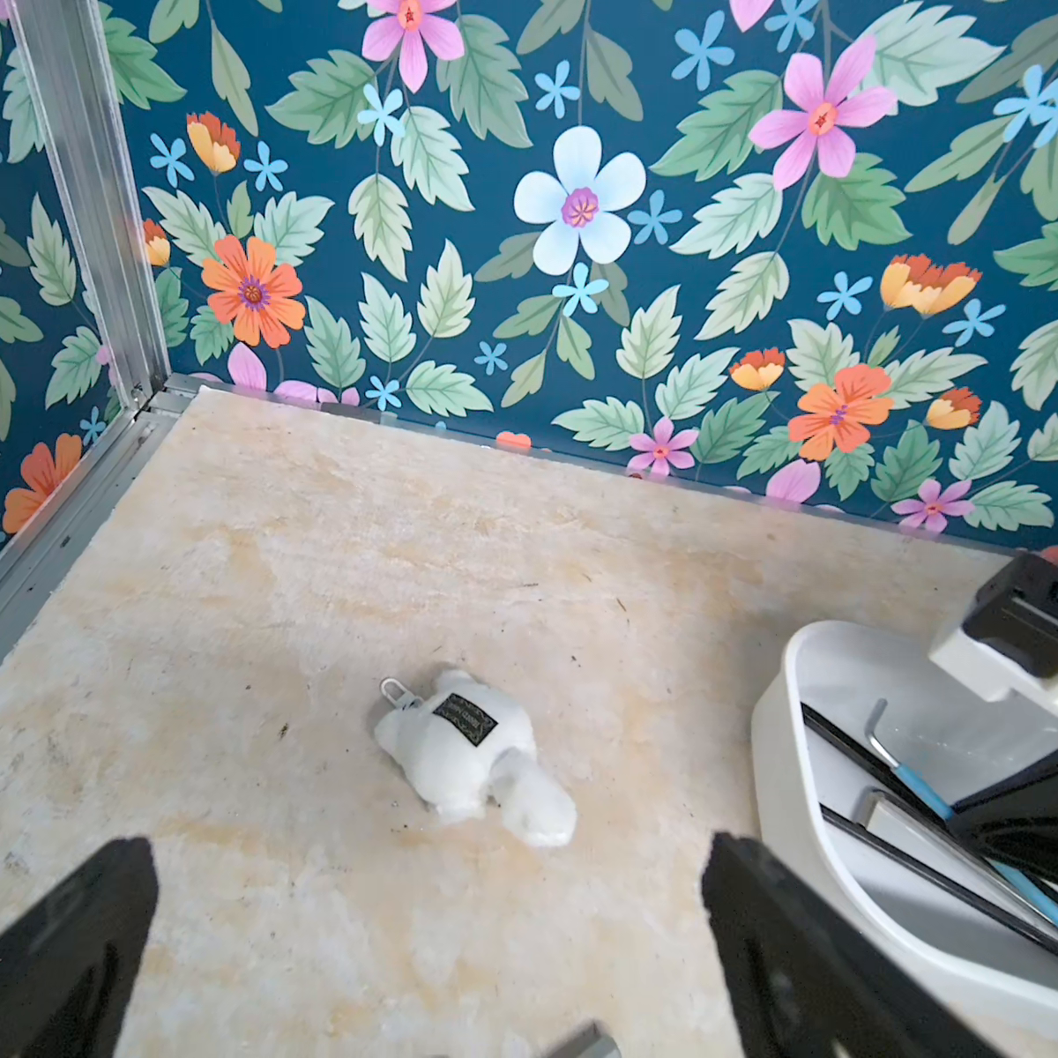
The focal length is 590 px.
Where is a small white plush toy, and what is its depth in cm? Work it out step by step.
Location: (460, 736)
Edge pixels: (432, 805), (531, 727)
Apparent size = √((531 - 432)² + (805 - 727)²) = 126 px
Real size ≈ 6.0 cm
Depth = focal length × real size / apparent size = 590 × 6.0 / 126 = 28.1 cm
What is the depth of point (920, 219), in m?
0.39
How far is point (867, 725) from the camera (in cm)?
36.6
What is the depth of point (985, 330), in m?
0.43
